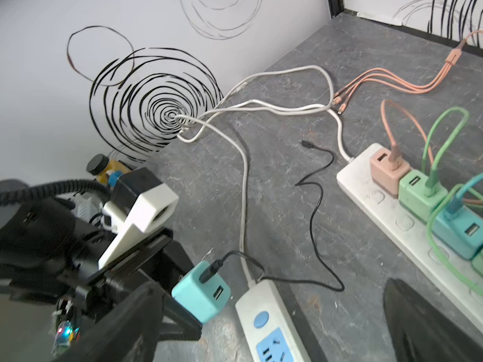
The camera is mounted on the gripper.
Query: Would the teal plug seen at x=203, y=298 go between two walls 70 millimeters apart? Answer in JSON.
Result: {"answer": true}
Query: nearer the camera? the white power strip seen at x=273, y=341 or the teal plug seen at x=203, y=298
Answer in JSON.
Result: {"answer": "teal plug"}
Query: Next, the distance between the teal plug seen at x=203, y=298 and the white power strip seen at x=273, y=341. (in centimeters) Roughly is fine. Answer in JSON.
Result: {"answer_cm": 12}
